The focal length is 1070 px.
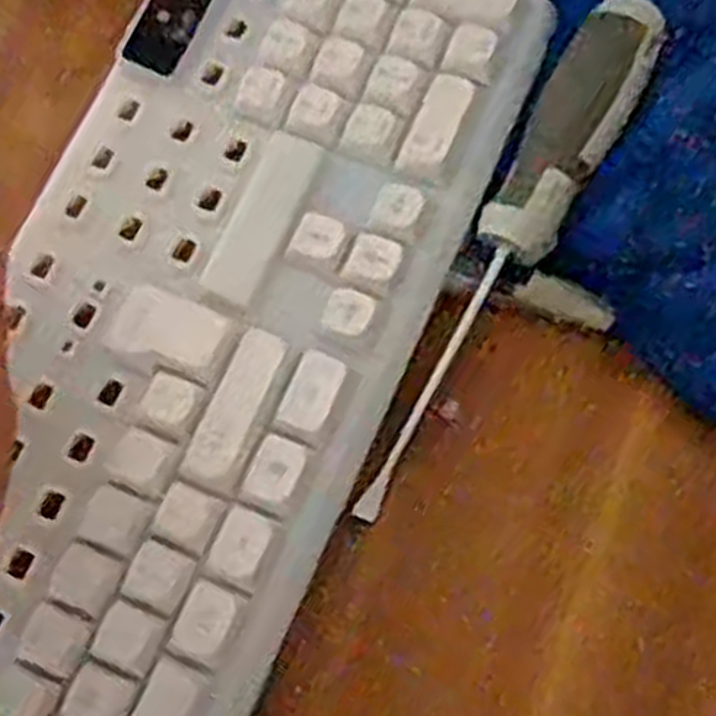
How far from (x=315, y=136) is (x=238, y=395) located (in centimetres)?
8.9

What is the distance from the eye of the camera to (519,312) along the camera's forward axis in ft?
1.136

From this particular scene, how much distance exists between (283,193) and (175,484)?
0.321ft

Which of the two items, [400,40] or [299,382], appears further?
[400,40]

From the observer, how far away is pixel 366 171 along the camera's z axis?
0.340 m

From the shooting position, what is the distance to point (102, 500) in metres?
0.306

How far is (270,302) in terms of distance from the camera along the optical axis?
324 millimetres

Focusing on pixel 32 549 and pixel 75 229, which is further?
pixel 75 229

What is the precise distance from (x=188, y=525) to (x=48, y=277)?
0.092 metres

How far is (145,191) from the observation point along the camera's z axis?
0.341 m

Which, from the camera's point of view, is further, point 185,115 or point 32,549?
point 185,115

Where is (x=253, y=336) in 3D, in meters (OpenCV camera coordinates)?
(-0.032, -0.006, 0.320)

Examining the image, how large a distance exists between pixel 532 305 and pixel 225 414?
0.105 meters

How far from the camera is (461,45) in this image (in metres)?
0.353

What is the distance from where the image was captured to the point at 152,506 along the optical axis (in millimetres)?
305

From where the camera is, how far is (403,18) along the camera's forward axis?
0.354m

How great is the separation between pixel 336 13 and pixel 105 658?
21.7 cm

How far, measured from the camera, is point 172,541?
30.2 centimetres

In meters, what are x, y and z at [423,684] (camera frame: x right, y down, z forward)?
(0.019, 0.096, 0.311)

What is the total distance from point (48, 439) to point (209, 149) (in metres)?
0.107

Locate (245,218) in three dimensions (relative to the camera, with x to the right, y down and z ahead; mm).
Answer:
(-35, -43, 334)
